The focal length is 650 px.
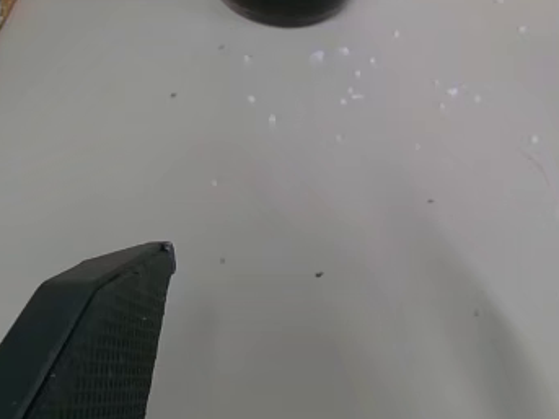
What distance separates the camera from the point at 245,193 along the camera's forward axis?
17.9 centimetres

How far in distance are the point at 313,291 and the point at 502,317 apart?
5.1 centimetres

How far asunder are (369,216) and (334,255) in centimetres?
1.7

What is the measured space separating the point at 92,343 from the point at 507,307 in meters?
0.125

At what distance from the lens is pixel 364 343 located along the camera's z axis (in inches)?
6.29

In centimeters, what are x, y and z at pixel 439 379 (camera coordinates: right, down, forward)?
(4.0, 4.2, 15.7)

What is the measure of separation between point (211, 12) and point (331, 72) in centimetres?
4.7

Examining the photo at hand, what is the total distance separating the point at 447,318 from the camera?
16.5 centimetres

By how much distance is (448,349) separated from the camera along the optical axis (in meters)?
0.161

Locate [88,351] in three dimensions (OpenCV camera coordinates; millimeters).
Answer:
(-21, 16, 73)

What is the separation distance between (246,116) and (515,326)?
3.85 inches

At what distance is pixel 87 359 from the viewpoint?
0.237ft

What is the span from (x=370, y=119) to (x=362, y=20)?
0.046 meters

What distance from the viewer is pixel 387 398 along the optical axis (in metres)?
0.153

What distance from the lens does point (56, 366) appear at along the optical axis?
0.067 meters

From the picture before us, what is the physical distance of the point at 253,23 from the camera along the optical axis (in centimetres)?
21.8

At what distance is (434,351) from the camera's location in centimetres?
16.0

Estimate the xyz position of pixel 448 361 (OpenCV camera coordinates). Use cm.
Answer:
(4.3, 3.8, 15.9)
